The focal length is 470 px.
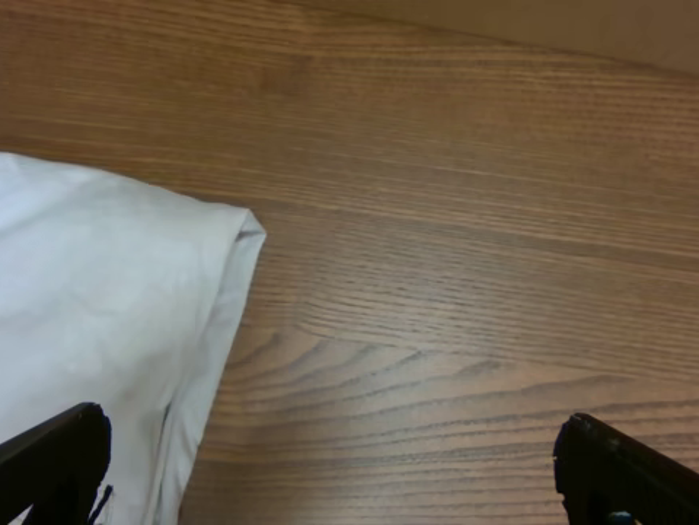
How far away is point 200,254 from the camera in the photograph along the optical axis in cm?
26.1

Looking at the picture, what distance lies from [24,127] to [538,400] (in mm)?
399

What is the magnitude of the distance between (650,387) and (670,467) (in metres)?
0.309

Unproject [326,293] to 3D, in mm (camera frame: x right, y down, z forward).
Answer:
(-15, 21, 318)

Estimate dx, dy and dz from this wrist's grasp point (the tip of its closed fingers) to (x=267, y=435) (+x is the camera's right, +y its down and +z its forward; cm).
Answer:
(-4.8, 7.3, 19.6)

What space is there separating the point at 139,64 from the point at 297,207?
161 millimetres

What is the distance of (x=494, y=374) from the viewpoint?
0.318 m

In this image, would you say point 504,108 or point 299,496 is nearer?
point 299,496

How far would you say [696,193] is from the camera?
372 millimetres

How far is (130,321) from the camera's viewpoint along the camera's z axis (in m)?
0.249

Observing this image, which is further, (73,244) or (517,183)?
(517,183)

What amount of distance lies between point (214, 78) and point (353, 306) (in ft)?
0.649

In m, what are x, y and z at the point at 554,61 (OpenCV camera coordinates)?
(0.166, -0.163, 0.387)

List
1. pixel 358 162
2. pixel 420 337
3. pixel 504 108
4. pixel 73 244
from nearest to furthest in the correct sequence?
pixel 73 244, pixel 420 337, pixel 358 162, pixel 504 108

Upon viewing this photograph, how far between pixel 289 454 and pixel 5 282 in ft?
0.624

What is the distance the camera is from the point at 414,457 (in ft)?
0.980

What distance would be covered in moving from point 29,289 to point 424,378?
0.240 meters

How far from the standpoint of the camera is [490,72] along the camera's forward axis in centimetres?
37.8

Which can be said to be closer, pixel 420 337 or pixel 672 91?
pixel 420 337

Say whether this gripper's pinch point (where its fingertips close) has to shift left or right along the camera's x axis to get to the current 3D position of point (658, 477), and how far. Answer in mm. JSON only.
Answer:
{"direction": "right", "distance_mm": 48}

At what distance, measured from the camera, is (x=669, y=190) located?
37.0cm

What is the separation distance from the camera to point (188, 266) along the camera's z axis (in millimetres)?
258

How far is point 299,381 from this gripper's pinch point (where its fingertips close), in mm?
213

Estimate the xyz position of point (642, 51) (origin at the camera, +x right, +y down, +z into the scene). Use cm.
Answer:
(23.1, -16.6, 37.6)

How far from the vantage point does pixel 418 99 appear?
364 millimetres

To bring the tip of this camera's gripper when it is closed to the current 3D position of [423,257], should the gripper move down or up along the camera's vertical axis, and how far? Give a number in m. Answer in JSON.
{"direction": "up", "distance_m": 0.038}

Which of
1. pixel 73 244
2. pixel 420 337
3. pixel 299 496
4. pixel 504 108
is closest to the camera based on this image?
pixel 73 244
